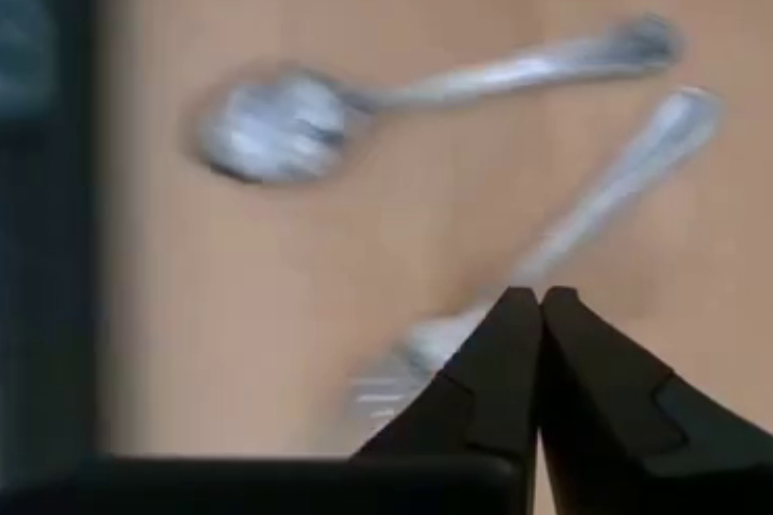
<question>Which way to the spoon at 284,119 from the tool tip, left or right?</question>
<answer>left</answer>
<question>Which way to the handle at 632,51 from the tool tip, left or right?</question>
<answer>right</answer>
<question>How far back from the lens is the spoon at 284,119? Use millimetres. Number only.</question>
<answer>243</answer>
